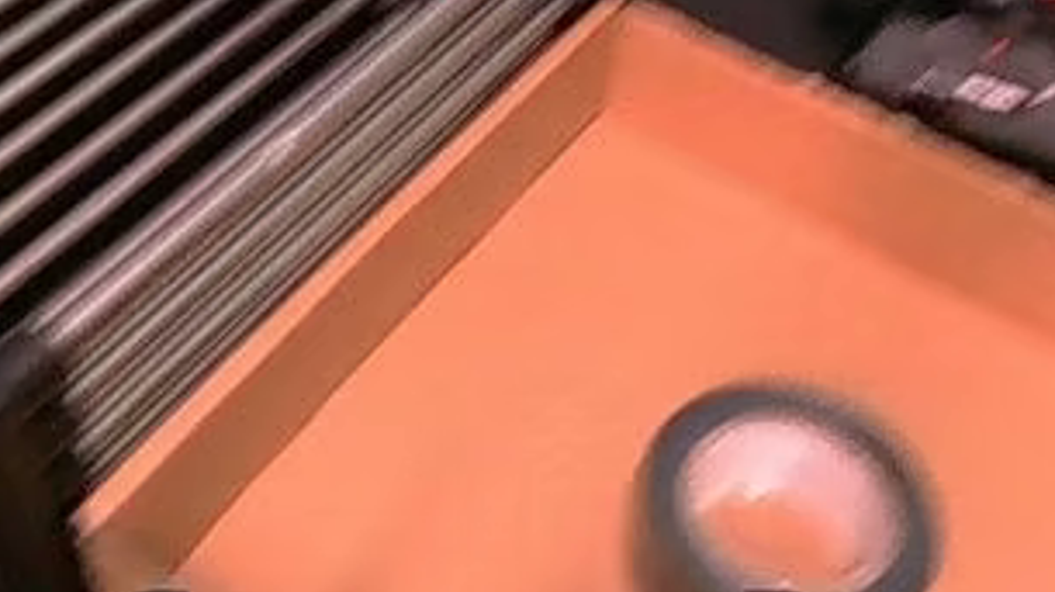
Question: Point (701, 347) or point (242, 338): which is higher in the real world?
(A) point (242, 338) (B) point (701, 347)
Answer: A

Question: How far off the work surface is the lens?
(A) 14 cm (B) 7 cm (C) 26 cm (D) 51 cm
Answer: C

